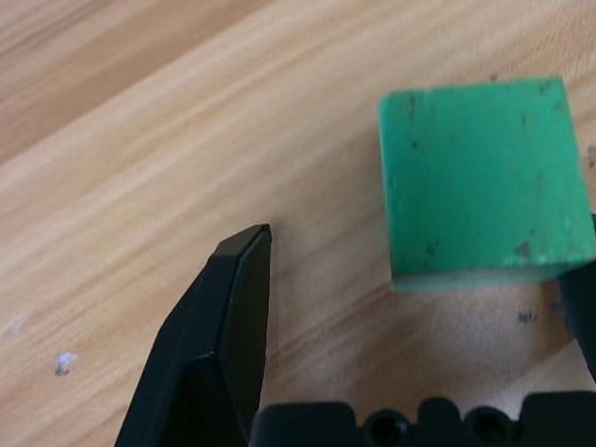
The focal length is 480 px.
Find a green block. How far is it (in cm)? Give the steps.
Location: (487, 204)
Edges: (385, 192), (581, 175)
Apparent size = sqrt((581 - 385)^2 + (192 - 175)^2) = 197 px
True size: about 3.9 cm
Distance from the camera = focal length * true size / apparent size = 480 * 3.9 / 197 = 9.5 cm
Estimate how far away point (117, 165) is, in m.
0.148
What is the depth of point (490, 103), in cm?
10.1
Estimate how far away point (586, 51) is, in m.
0.145
